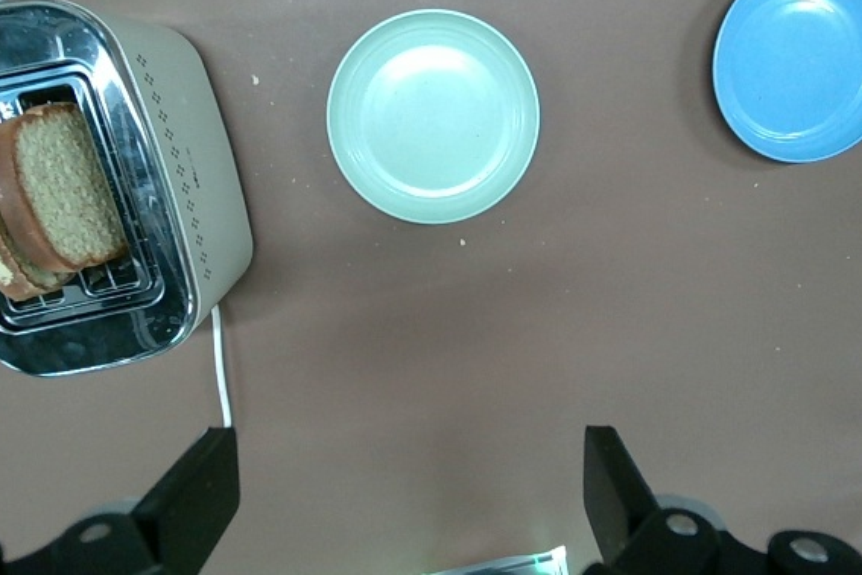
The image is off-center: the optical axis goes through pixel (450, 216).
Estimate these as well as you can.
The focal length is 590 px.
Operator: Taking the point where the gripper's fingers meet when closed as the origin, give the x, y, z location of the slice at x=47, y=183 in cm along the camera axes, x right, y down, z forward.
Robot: [-23.6, -8.3, 19.3]
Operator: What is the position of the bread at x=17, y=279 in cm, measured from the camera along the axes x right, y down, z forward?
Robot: [-26.5, 3.8, 35.8]
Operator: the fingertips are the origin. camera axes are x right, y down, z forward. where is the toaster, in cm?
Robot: [-19.7, -15.2, 22.2]
